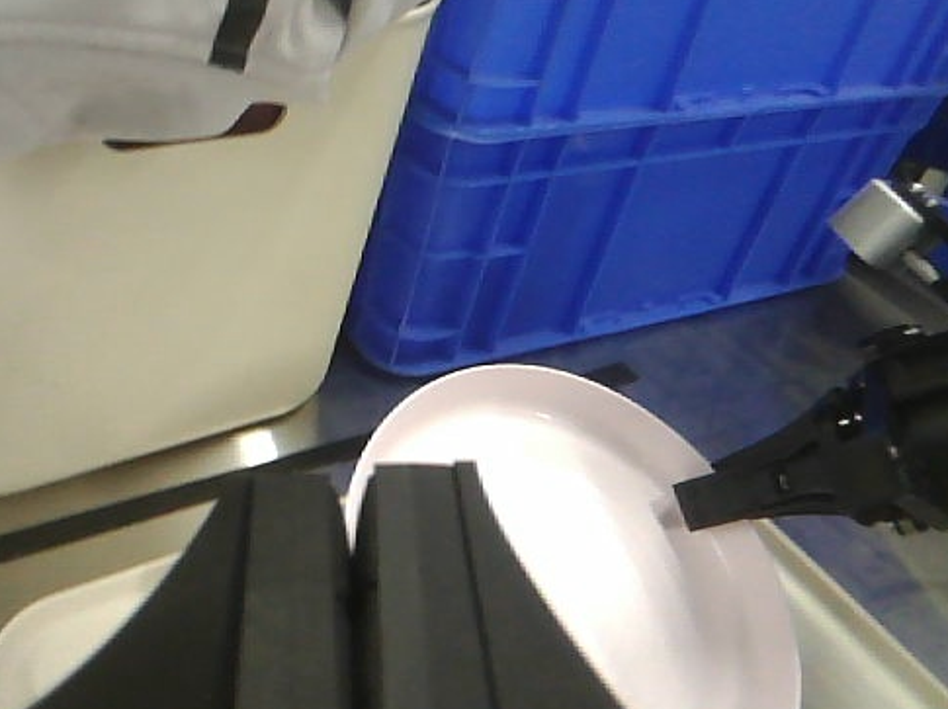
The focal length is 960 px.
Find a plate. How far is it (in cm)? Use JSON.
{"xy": [677, 614], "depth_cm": 38.8}
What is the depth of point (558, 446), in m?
0.41
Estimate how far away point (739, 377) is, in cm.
62.5
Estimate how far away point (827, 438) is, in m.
0.36
